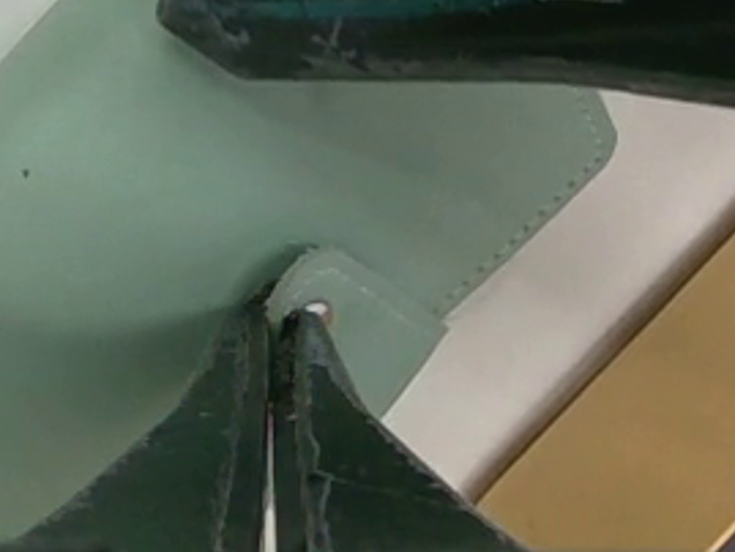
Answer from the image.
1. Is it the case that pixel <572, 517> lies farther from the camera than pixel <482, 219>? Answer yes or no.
Yes.
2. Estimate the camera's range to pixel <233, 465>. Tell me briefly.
Approximately 0.094 m.
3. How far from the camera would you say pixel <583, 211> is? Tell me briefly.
Its depth is about 0.207 m.
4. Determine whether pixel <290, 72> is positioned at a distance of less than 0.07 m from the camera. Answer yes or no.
No.
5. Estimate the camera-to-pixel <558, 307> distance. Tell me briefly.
Around 0.216 m.
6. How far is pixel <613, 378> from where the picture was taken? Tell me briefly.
It's about 0.222 m away.
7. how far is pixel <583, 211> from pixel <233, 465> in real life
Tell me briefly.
Somewhere around 0.125 m.
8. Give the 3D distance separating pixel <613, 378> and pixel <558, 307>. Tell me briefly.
About 0.018 m, straight-line.
